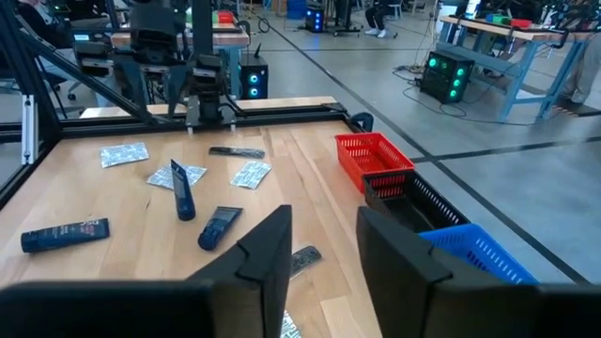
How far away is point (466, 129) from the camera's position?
9.246 feet

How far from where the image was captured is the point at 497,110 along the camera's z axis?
3263 mm

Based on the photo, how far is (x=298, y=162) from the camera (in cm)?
67.4

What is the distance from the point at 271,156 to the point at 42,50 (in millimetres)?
514

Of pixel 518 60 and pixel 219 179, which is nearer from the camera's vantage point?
pixel 219 179

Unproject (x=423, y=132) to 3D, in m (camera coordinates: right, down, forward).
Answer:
(1.115, -0.304, 2.718)

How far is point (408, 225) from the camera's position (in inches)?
20.43

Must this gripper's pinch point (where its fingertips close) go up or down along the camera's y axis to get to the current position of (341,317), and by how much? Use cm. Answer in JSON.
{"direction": "down", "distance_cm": 16.9}

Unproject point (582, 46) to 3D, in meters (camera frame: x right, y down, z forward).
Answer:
(2.644, -1.121, 2.827)

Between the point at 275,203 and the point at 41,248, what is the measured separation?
0.350m

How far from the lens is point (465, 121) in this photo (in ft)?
9.720

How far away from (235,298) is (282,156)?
65.3 cm

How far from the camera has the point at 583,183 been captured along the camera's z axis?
2156mm

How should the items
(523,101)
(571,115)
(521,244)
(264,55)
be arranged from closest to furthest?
(521,244)
(523,101)
(571,115)
(264,55)

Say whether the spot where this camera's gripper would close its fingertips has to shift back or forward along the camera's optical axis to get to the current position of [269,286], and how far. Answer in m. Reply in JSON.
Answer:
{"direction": "back", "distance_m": 0.044}

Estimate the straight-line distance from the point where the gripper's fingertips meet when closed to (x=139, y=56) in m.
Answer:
0.417

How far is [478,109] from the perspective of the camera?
326.6cm

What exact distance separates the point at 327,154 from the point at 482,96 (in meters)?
3.679

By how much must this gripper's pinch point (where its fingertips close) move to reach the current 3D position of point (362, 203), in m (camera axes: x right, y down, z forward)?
(0.106, 0.049, 0.458)

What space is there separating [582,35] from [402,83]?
169.7cm

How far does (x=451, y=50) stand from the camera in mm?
3422

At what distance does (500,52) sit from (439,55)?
0.592 metres

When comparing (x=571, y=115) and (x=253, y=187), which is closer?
(x=253, y=187)

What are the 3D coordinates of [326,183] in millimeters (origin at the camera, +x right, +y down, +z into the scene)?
(55, 33, 614)

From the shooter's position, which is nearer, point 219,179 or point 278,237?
point 278,237

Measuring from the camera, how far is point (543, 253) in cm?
157.7

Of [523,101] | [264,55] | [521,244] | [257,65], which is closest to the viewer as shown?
[521,244]
